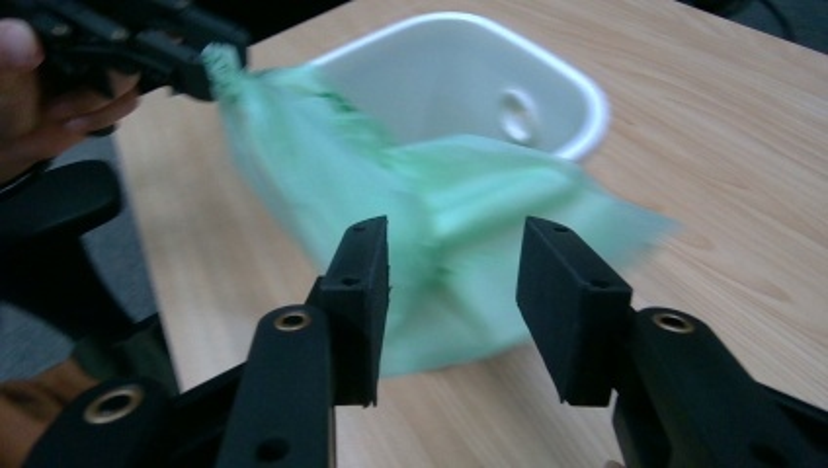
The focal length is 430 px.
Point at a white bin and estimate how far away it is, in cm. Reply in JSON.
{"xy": [444, 75], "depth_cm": 23.0}
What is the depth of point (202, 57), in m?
0.198
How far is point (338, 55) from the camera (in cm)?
20.3
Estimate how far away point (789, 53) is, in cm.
39.2
